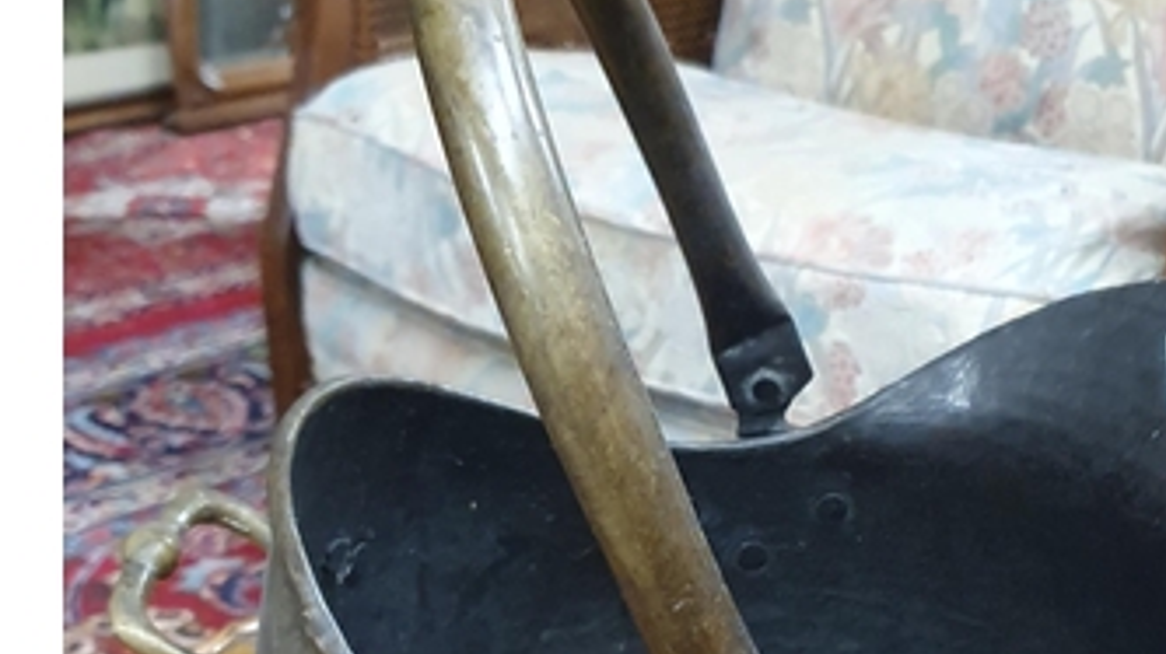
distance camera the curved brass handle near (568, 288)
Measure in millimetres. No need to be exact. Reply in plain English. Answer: From the viewpoint of this photo, the curved brass handle near (568, 288) is 766 mm away.
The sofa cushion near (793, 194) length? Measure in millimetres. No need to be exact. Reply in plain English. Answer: Based on the photo, the length of the sofa cushion near (793, 194) is estimated at 466 mm.
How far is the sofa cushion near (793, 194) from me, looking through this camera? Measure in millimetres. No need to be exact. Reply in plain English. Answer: The sofa cushion near (793, 194) sits 1560 mm from the camera.
